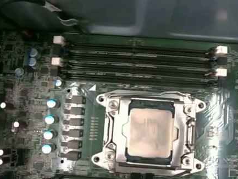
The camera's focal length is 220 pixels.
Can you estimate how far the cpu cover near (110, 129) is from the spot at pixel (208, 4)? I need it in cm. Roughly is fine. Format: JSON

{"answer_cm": 13}

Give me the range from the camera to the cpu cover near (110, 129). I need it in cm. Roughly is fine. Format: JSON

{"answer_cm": 20}

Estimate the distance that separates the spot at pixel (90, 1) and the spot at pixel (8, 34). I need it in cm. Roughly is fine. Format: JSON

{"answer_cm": 10}

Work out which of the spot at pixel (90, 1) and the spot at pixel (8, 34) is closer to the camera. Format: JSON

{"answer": "spot at pixel (90, 1)"}

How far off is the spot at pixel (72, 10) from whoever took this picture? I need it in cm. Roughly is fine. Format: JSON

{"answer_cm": 18}

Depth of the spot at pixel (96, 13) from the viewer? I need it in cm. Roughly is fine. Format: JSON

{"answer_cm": 18}

